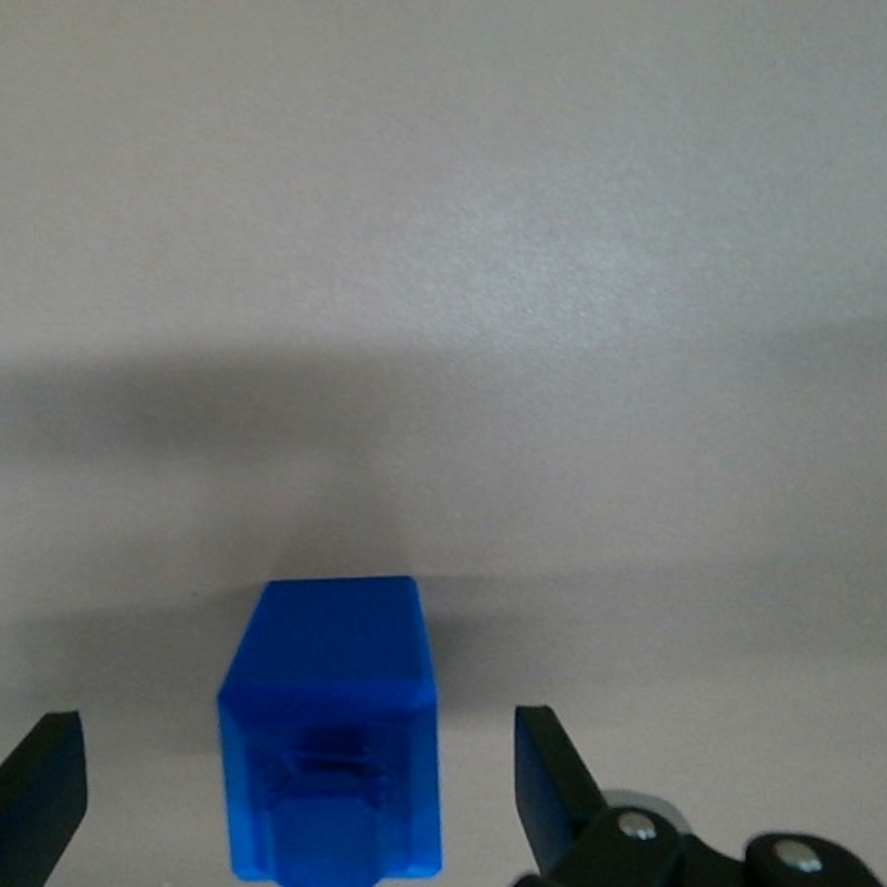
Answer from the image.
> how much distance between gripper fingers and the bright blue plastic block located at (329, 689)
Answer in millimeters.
8 mm
